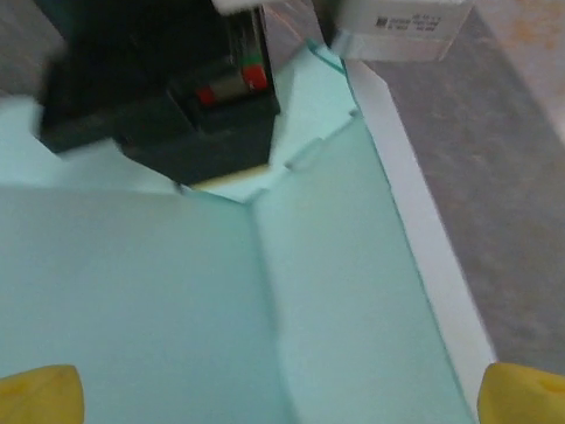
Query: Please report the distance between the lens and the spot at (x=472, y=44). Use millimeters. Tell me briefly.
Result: Seen from the camera, the spot at (x=472, y=44) lies at a depth of 444 mm.
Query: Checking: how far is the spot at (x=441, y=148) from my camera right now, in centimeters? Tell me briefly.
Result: From the viewpoint of this photo, the spot at (x=441, y=148) is 36.3 cm away.
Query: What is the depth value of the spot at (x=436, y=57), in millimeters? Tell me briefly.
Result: The spot at (x=436, y=57) sits 149 mm from the camera.
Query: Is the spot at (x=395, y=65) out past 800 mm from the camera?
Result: no
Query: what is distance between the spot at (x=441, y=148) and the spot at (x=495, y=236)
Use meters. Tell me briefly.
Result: The spot at (x=441, y=148) and the spot at (x=495, y=236) sit about 0.081 m from each other.
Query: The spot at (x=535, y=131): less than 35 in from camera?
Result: yes
